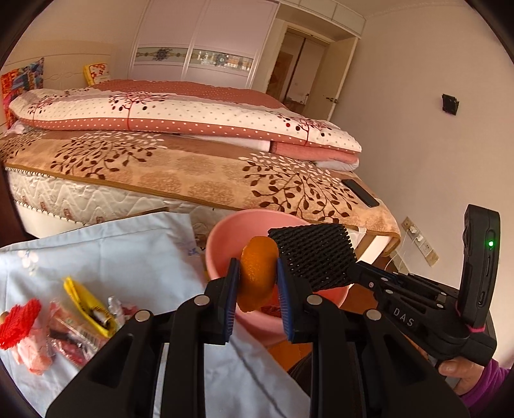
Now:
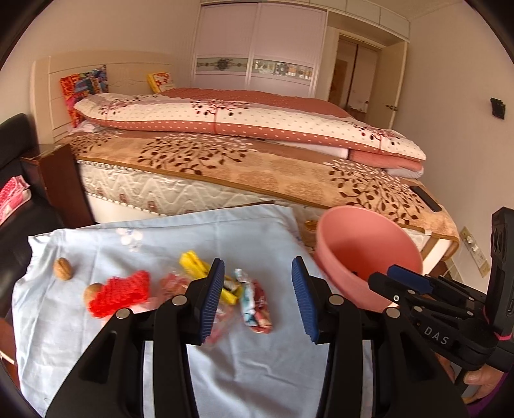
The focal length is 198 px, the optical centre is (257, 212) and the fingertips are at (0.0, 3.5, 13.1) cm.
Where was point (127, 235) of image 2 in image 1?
[26, 258]
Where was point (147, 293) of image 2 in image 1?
[26, 328]
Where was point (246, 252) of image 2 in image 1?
[130, 273]
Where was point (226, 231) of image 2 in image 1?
[110, 248]
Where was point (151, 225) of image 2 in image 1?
[45, 245]
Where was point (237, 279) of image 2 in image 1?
[109, 310]
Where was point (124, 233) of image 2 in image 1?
[23, 256]
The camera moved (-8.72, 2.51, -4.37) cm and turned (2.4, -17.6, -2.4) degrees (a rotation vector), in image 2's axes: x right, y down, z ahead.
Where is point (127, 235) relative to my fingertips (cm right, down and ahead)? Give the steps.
Same point in image 1: (26, 258)
Lens distortion: too large to triangulate
Estimated depth: about 26.9 cm
Right of the camera: about -21.1 cm
Down from the camera: about 3.8 cm
From the fingertips = (right, down, depth) - fingertips = (-21.1, 3.8, 26.9) - (0.0, 3.5, 13.1) = (-21.1, 0.3, 13.8) cm
Between the fingers? no
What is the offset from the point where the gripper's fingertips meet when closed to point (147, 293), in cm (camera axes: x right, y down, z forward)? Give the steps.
Same point in image 1: (26, 328)
Lens distortion: too large to triangulate
Estimated depth: about 14.8 cm
Right of the camera: about -10.0 cm
Down from the camera: about 7.4 cm
From the fingertips = (right, down, depth) - fingertips = (-10.0, 7.4, 14.8) - (0.0, 3.5, 13.1) = (-10.0, 3.9, 1.7) cm
Between the fingers? no
